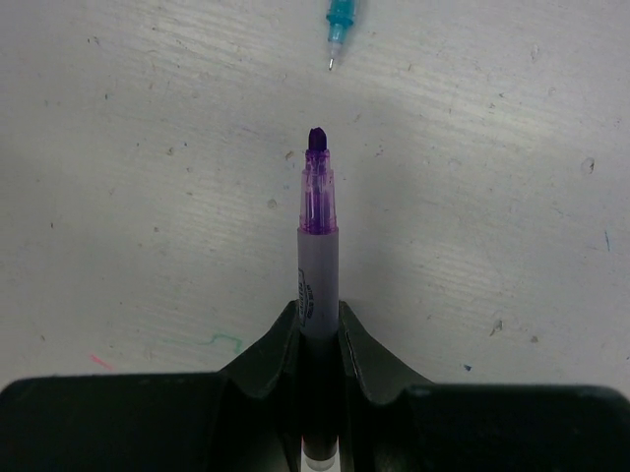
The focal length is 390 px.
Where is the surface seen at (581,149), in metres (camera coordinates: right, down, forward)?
(0.085, -0.030, 0.126)

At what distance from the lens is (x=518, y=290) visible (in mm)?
141

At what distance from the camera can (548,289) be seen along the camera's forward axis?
14.0cm

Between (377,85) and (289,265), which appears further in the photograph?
(289,265)

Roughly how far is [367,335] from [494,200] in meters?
0.067

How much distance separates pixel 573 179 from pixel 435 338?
7.4 cm

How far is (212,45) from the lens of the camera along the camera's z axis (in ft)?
0.422

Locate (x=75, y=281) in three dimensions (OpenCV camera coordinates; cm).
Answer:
(-10.3, 1.6, 16.0)

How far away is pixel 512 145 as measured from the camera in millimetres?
128

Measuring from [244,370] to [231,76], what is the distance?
0.318ft

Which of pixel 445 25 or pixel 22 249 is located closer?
pixel 445 25

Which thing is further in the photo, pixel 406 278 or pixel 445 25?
pixel 406 278

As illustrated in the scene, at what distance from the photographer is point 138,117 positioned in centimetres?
13.8

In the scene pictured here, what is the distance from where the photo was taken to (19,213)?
0.154 meters

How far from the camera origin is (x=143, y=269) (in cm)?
15.5

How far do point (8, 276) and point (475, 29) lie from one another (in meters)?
0.203

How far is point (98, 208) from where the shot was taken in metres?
0.149

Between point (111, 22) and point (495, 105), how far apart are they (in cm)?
13.1

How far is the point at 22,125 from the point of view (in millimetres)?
143

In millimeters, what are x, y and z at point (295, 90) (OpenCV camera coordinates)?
(-9, -51, 130)

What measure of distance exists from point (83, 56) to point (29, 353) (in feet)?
0.431
